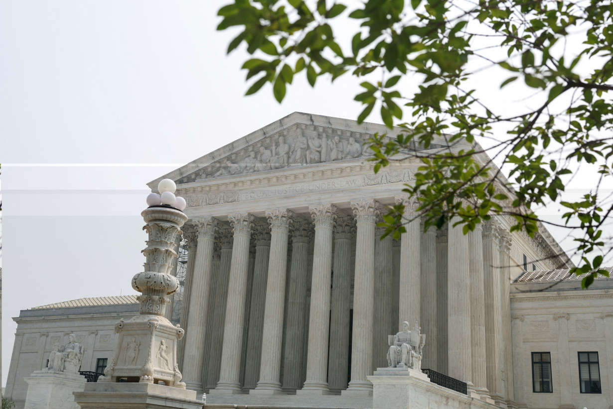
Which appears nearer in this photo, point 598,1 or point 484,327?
point 598,1

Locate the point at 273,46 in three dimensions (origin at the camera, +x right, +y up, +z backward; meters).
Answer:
(-0.24, 1.16, -4.89)

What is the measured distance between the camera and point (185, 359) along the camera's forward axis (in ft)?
112

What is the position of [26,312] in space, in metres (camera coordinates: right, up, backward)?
(-20.94, -8.07, -49.91)

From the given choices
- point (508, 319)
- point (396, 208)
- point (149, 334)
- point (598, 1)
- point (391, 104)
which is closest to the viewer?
point (391, 104)

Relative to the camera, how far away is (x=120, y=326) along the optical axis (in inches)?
512

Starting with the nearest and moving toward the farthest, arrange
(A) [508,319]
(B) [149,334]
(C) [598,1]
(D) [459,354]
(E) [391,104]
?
(E) [391,104], (C) [598,1], (B) [149,334], (D) [459,354], (A) [508,319]

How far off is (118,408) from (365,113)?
8.91m

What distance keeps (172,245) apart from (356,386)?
57.9 ft

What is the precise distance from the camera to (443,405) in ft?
82.6

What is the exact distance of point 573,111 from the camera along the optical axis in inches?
286

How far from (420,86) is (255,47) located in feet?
6.96

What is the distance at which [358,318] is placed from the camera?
3058 cm

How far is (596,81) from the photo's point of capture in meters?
7.47

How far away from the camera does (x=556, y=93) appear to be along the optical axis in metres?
5.70

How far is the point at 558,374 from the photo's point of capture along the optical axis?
33.2 m

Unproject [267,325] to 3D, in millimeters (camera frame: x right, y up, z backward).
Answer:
(-1919, -5929, -32719)

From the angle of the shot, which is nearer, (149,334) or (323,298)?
(149,334)

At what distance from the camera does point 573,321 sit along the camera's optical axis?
111 ft

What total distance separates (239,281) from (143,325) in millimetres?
21469

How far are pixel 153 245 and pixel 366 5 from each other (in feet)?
32.2

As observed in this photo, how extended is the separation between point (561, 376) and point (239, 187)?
1907 cm

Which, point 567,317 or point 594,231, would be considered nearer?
point 594,231
